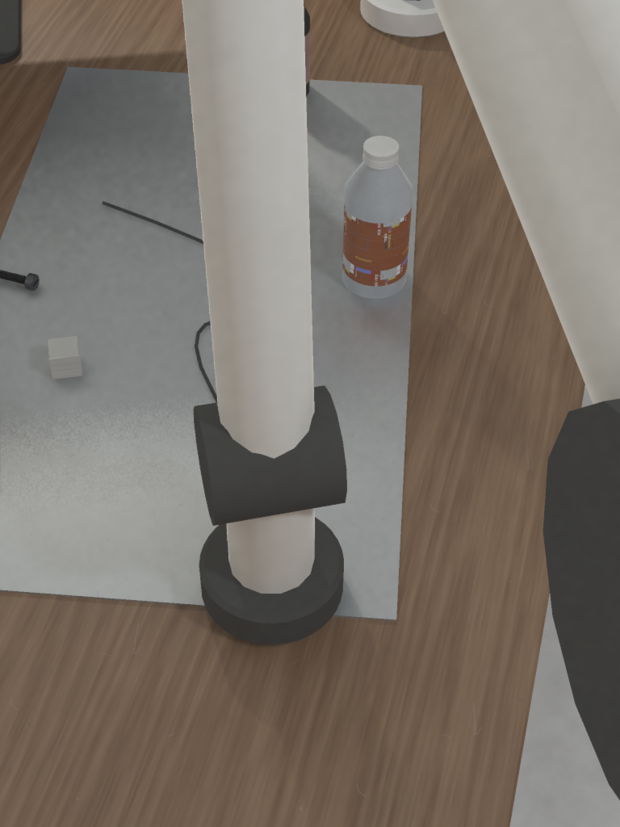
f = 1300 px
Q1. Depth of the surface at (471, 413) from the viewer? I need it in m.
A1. 1.083 m

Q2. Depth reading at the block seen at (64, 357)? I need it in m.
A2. 1.088 m

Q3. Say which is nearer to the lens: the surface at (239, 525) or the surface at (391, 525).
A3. The surface at (239, 525)

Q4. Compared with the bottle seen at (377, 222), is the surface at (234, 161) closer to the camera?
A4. Yes

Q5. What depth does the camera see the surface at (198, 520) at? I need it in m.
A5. 1.002 m

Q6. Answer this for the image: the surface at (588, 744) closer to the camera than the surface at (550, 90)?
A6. No

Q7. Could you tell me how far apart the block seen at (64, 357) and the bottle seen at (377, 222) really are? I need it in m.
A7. 0.289 m

